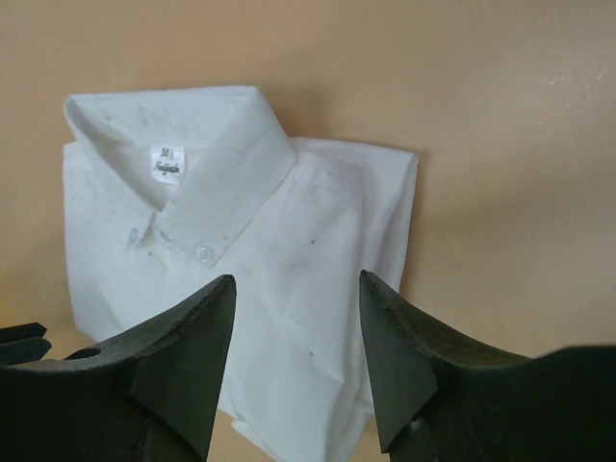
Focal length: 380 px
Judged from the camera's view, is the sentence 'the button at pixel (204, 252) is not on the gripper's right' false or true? true
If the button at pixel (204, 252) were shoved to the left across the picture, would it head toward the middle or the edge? the edge
